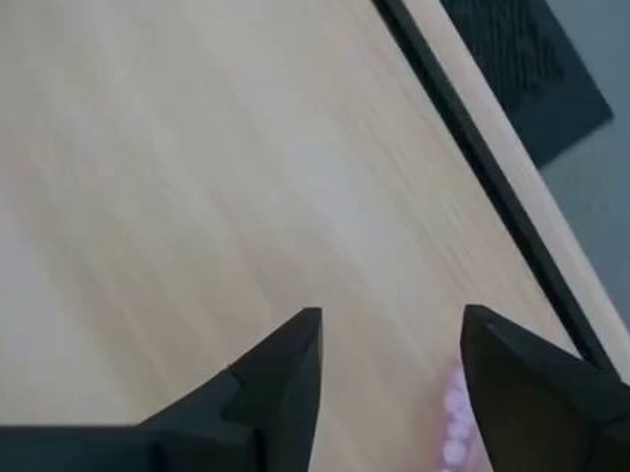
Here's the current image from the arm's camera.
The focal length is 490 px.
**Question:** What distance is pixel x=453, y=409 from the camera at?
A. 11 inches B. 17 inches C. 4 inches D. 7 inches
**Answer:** D

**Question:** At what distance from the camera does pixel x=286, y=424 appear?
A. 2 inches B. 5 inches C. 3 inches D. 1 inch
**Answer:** C

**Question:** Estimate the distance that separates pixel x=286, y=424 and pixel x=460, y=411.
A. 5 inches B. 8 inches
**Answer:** A

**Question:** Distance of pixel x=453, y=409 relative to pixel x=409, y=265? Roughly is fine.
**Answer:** 2 inches

